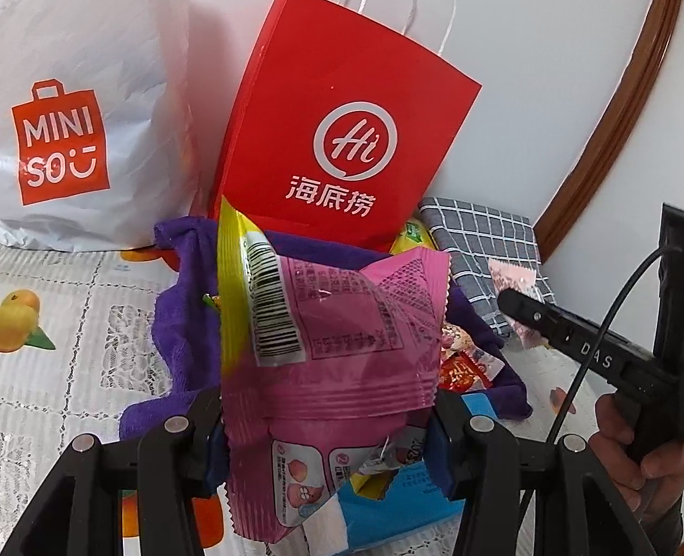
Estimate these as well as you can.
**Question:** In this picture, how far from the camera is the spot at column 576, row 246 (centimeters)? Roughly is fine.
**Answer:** It's roughly 62 cm from the lens.

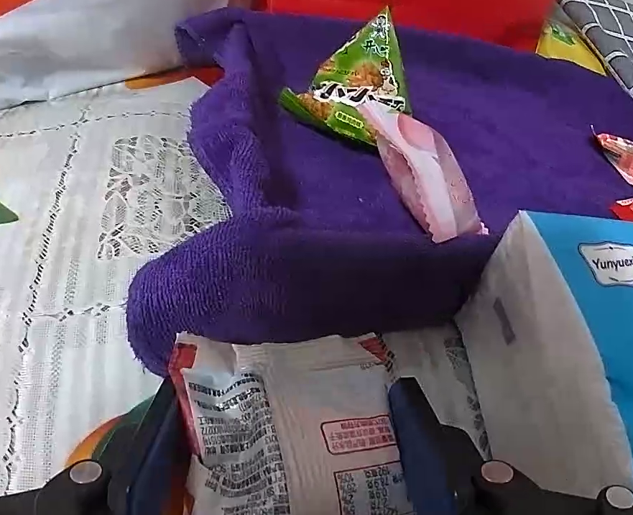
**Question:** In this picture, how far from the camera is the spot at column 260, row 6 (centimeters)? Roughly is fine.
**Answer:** It's roughly 27 cm from the lens.

